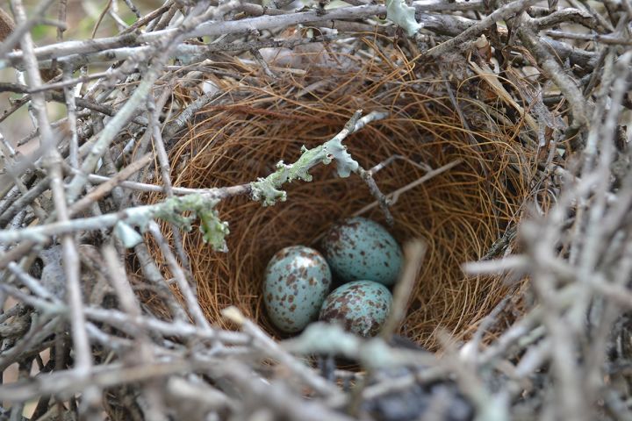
[INFO] true width of the speckled egg at [295, 287]: 1.8 centimeters
